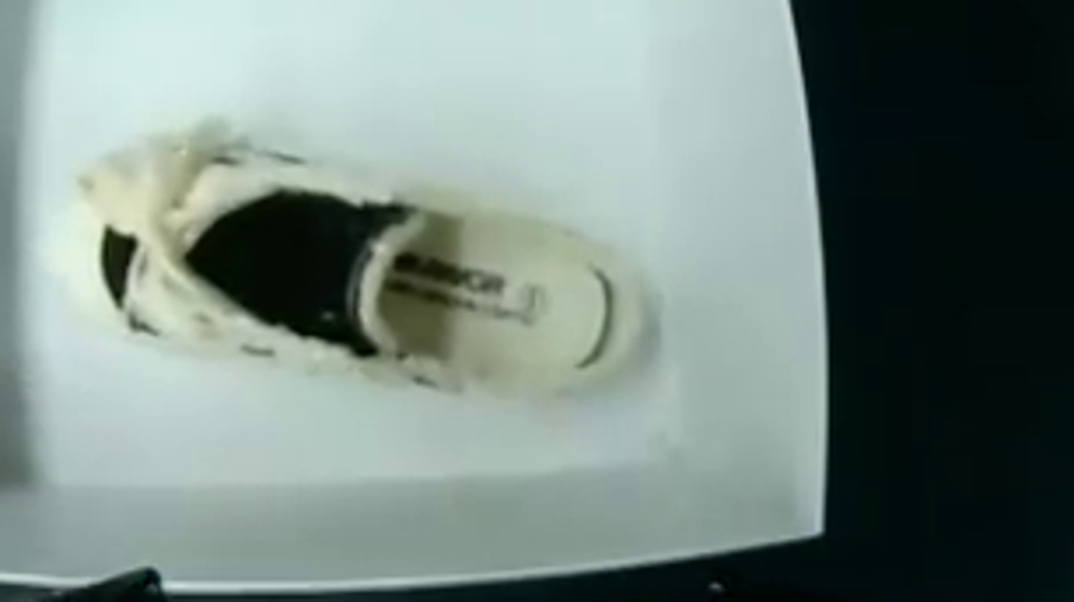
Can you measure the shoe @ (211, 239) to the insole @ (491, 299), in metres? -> 0.120
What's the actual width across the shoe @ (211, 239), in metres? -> 0.070
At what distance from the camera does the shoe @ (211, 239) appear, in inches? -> 11.0
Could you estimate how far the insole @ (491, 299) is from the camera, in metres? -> 0.317
